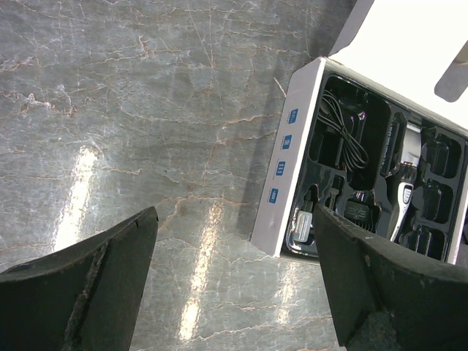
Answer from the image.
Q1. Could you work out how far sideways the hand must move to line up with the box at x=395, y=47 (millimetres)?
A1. 161 mm right

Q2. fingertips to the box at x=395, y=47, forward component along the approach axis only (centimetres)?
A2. 20.1 cm

